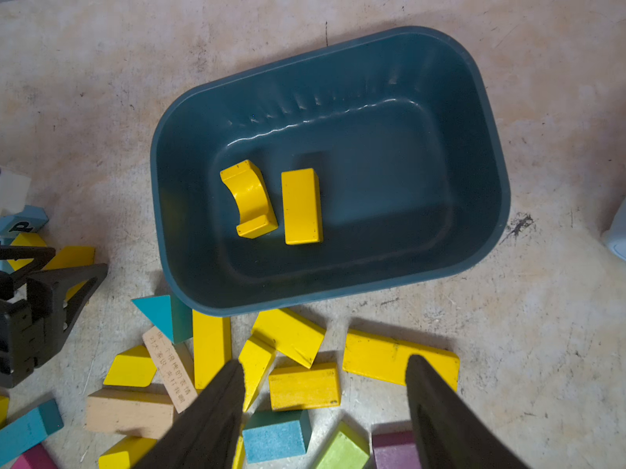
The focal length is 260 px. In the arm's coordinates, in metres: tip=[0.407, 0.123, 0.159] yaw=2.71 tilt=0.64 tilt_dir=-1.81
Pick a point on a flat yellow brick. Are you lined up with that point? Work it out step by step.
Flat yellow brick: pixel (301, 207)
Going straight down, the gripper lands at: (345, 319)
Error right in the image ~ -0.033 m
Error up in the image ~ 0.088 m
Image right, in the arm's axes = (cos(yaw), sin(yaw)) = (cos(2.71), sin(2.71)) = (-0.908, 0.418)
Image up, in the arm's axes = (-sin(yaw), cos(yaw)) = (-0.418, -0.908)
Move = error right * image right + error up * image up = -0.033 * (-0.908, 0.418) + 0.088 * (-0.418, -0.908) = (-0.007, -0.094) m
Target = tip + move = (0.407, 0.123) + (-0.007, -0.094) = (0.400, 0.029) m
Distance to move = sqrt((-0.007)**2 + (-0.094)**2) = 0.094 m
Lined up (within 0.02 m)? 0.094 >= 0.02, so no
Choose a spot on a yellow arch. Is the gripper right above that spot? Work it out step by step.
Yellow arch: pixel (248, 198)
Going straight down, the gripper lands at: (345, 319)
Error right in the image ~ -0.084 m
Error up in the image ~ 0.100 m
Image right, in the arm's axes = (cos(yaw), sin(yaw)) = (cos(2.71), sin(2.71)) = (-0.908, 0.418)
Image up, in the arm's axes = (-sin(yaw), cos(yaw)) = (-0.418, -0.908)
Move = error right * image right + error up * image up = -0.084 * (-0.908, 0.418) + 0.100 * (-0.418, -0.908) = (0.034, -0.126) m
Target = tip + move = (0.407, 0.123) + (0.034, -0.126) = (0.441, -0.003) m
Distance to move = sqrt(0.034**2 + (-0.126)**2) = 0.131 m
Lined up (within 0.02 m)? 0.131 >= 0.02, so no
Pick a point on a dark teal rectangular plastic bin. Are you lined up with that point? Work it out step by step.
Dark teal rectangular plastic bin: pixel (391, 183)
Going straight down, the gripper lands at: (345, 319)
Error right in the image ~ 0.043 m
Error up in the image ~ 0.115 m
Image right, in the arm's axes = (cos(yaw), sin(yaw)) = (cos(2.71), sin(2.71)) = (-0.908, 0.418)
Image up, in the arm's axes = (-sin(yaw), cos(yaw)) = (-0.418, -0.908)
Move = error right * image right + error up * image up = 0.043 * (-0.908, 0.418) + 0.115 * (-0.418, -0.908) = (-0.087, -0.086) m
Target = tip + move = (0.407, 0.123) + (-0.087, -0.086) = (0.320, 0.037) m
Distance to move = sqrt((-0.087)**2 + (-0.086)**2) = 0.122 m
Lined up (within 0.02 m)? 0.122 >= 0.02, so no
